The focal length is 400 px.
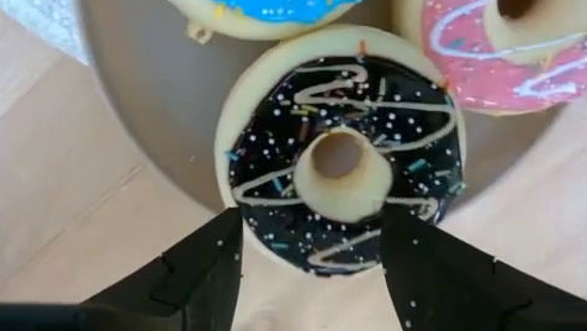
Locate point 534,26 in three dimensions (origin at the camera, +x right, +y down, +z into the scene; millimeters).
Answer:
(80, -47, 138)

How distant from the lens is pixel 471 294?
67mm

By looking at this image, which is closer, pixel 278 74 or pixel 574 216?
pixel 278 74

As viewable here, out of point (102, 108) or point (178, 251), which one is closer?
point (178, 251)

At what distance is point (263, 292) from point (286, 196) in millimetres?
89

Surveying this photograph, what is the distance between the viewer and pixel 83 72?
5.39 inches

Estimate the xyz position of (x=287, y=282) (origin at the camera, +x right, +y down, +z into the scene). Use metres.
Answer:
(-0.003, 0.057, 0.198)

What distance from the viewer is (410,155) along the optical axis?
4.96 inches

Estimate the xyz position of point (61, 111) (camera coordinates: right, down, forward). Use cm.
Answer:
(-8.6, -2.0, 14.0)

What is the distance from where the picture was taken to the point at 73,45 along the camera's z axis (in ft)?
0.43

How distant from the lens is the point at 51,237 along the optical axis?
0.16 m

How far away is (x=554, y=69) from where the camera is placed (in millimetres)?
139

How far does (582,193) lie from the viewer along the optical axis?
8.73 inches

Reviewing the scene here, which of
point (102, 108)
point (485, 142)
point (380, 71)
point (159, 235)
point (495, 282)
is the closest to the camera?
point (495, 282)

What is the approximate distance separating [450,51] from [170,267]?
11.2cm

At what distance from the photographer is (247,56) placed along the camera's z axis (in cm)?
14.6

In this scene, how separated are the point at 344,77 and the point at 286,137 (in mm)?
25

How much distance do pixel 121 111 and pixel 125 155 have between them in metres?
0.02

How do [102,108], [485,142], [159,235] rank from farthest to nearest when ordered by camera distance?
[485,142], [159,235], [102,108]

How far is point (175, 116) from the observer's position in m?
0.15

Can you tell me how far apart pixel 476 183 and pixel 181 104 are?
0.15m

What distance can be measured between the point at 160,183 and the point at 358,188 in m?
0.08
